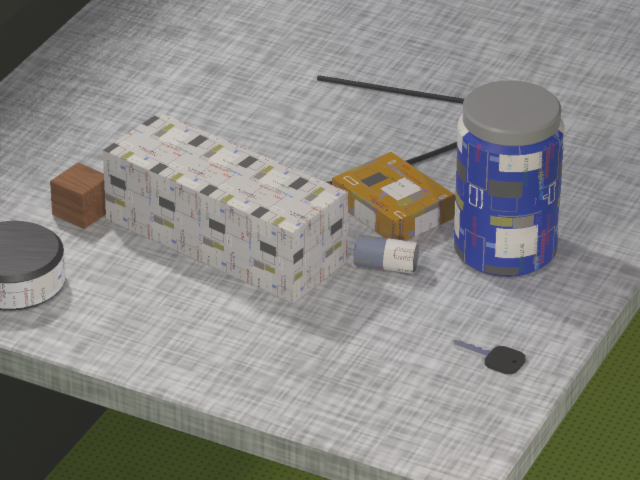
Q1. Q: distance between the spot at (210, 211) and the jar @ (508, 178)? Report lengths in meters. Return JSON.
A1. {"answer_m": 0.24}

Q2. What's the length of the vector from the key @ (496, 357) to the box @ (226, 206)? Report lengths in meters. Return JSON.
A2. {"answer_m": 0.25}

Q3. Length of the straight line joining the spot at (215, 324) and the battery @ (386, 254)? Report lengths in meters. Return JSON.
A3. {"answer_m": 0.16}

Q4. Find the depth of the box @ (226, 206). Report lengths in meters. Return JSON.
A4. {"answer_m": 2.30}

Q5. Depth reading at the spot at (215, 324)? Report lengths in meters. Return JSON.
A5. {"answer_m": 2.28}

